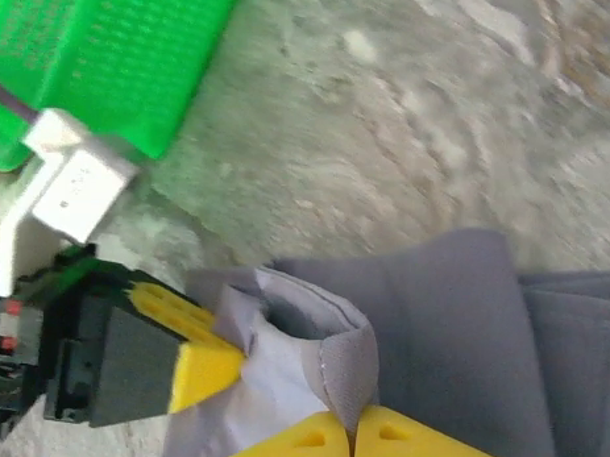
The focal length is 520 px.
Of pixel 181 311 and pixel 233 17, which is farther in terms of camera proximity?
pixel 233 17

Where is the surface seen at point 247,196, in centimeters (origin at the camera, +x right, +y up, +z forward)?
(-3.3, 1.8, 30.6)

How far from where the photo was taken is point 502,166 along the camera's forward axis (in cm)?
19.7

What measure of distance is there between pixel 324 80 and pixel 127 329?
16.4 centimetres

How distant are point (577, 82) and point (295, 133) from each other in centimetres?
15.0

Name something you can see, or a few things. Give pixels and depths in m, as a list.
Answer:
- basket [94, 20]: 0.301 m
- skirt [341, 360]: 0.088 m

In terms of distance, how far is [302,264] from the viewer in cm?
25.8

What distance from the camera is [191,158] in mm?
363

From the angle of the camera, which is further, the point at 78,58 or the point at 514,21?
the point at 78,58

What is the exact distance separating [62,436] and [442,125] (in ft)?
1.124

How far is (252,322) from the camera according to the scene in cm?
24.8

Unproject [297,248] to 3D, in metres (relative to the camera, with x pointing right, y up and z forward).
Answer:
(-0.004, -0.010, 0.264)

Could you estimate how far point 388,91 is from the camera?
0.825ft

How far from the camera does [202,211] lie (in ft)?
1.096

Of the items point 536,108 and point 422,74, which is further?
point 422,74

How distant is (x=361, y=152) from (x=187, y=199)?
5.73 inches

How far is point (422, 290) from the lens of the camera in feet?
0.654

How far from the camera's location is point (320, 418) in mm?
86
